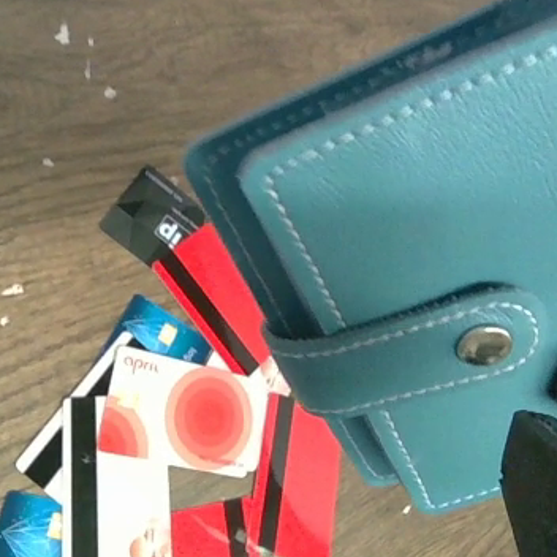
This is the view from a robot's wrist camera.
Operator: To stop the red card at 296,483 from being pushed sideways into the white card at 184,413, which side of the red card at 296,483 should a stopper go on, right or left, as the camera sees it?
Robot: Left.
Operator: If the image were mirrored left to right before planning, on which side, left or right, would the card holder at 486,200 appear?
Robot: Left.
Operator: Pushed sideways the short way to the frame's border, which border does the card holder at 486,200 hit, right or left?
Robot: Right.
Operator: To narrow the gap between the white card at 184,413 and the red card at 296,483 by nudging only the red card at 296,483, which side of the red card at 296,483 do you touch, right or left, in the camera's view?
Robot: Right.
